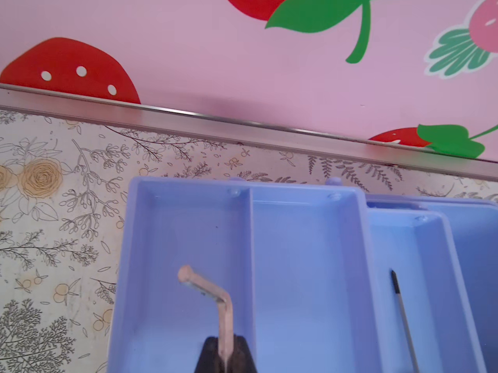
[request] Work out how far the hex key @ (225, 322) is from the open tool kit @ (305, 279). Use centimeters. Roughly is fine.
[reply] 7
[request] Less than 10 centimetres between the lens and the spot at pixel (48, 284)? Reply YES or NO.
[reply] NO
[request] Can you estimate how far the spot at pixel (69, 327) is from the spot at pixel (131, 322)? Use centimeters. Roughly is fine.
[reply] 14
[request] Depth-wise, the hex key @ (225, 322) or the open tool kit @ (305, 279): which comes first?
[reply] hex key
